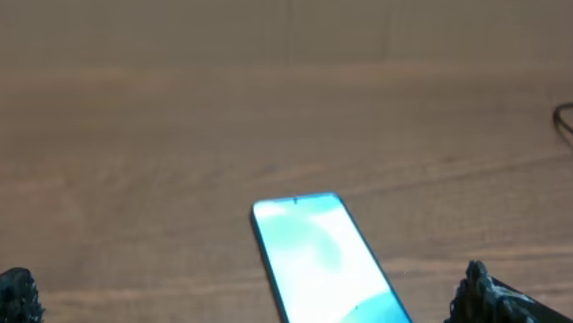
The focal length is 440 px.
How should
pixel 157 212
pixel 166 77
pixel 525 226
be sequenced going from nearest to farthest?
pixel 157 212
pixel 525 226
pixel 166 77

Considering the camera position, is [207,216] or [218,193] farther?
[218,193]

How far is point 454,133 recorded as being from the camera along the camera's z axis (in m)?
0.487

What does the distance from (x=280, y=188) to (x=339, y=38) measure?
1.050ft

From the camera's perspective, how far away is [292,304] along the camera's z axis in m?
0.278

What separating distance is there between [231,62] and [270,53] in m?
0.057

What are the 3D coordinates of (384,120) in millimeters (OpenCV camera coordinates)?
(108, -46, 499)

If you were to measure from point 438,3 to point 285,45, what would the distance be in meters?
0.225

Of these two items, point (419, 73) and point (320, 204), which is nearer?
point (320, 204)

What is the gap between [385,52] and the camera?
2.130ft

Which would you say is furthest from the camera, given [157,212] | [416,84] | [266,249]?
[416,84]

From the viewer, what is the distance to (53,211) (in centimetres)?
33.7

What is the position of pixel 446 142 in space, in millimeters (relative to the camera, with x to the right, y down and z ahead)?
(165, -20, 469)

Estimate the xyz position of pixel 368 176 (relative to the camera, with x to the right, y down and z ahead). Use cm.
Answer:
(7.4, 1.3, 40.8)

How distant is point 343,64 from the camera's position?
2.057 ft

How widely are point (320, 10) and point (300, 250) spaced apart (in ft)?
1.280

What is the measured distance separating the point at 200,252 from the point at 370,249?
0.125 m

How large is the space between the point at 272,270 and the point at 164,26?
1.287 ft

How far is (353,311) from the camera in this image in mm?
278

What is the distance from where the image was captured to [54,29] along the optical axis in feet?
1.741

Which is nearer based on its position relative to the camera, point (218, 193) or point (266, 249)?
point (266, 249)

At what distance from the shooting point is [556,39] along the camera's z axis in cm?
69.9

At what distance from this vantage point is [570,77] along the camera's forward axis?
64.1cm
